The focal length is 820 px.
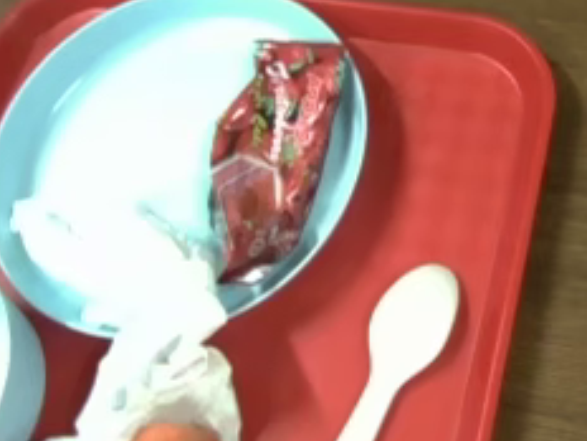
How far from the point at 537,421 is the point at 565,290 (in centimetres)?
5.7

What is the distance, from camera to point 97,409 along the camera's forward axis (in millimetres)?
339

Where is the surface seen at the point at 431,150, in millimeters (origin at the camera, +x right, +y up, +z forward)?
(65, 32, 378)

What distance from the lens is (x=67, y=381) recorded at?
389mm

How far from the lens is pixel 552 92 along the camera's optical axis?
1.170 ft

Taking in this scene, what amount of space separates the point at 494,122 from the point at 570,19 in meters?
0.07

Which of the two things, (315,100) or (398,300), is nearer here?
(398,300)

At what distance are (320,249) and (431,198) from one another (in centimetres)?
5.5

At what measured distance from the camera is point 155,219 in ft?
1.25

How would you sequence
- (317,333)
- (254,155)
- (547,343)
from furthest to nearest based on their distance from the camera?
(254,155) > (317,333) > (547,343)

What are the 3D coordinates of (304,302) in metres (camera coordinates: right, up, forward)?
(0.007, -0.036, 0.368)

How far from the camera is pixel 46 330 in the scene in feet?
1.32

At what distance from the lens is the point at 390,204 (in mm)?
374

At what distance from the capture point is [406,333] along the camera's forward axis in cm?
34.2

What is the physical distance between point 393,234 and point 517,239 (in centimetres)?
5.9

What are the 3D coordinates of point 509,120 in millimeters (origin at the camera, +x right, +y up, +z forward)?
(101, 47, 372)

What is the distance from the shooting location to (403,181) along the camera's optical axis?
377 mm

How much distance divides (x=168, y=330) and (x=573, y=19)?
238 mm

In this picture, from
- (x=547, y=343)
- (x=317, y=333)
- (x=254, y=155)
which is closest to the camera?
(x=547, y=343)

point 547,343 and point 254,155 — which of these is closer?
point 547,343

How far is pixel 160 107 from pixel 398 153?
12.6 centimetres

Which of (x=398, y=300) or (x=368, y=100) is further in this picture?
(x=368, y=100)

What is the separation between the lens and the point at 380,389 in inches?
13.30
